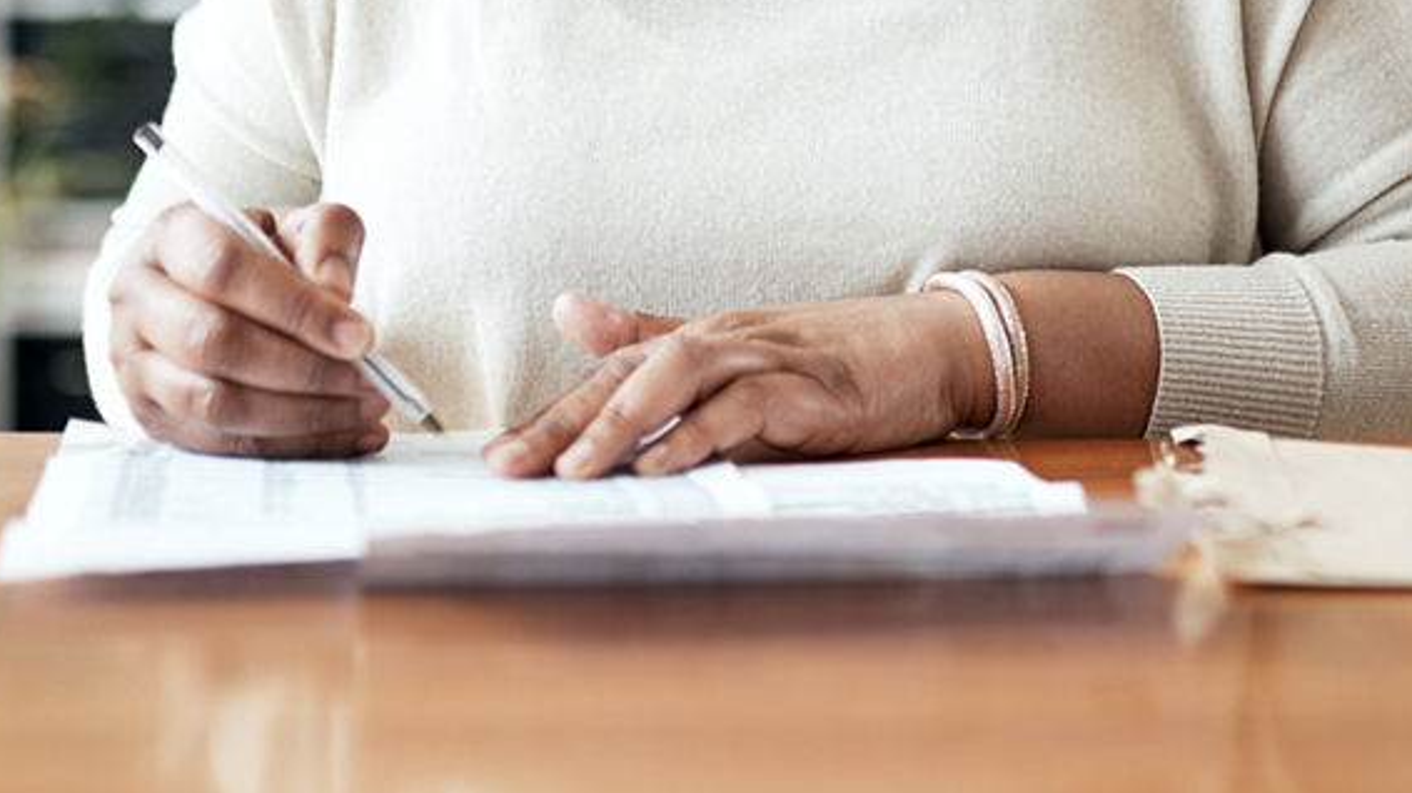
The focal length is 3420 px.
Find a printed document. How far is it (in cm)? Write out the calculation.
Position in the image: (560, 517)
Edge pixels: (23, 517), (1181, 527)
Size in pixels = √((1181 - 23)² + (527 - 517)²) = 1158 px
Actual size ≈ 29.4 cm
Distance from the camera = focal length · actual size / size in pixels = 3420 · 29.4 / 1158 = 86.8 cm
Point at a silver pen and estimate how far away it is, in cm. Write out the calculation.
Position in the image: (268, 245)
Edge pixels: (133, 130), (445, 432)
Size in pixels = √((445 - 133)² + (432 - 130)²) = 434 px
Actual size ≈ 13.4 cm
Distance from the camera = focal length · actual size / size in pixels = 3420 · 13.4 / 434 = 105.6 cm
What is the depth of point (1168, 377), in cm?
120.5
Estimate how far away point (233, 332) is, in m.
1.067
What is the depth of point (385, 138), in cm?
144.3
